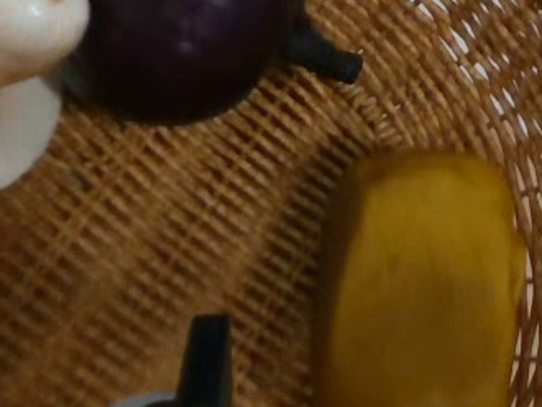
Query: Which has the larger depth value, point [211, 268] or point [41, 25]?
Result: Point [211, 268]
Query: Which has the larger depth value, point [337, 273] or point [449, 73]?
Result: Point [449, 73]
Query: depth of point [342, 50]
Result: Approx. 0.295 metres
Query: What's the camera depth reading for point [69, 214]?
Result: Approx. 0.282 metres
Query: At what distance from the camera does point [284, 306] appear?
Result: Approx. 0.290 metres
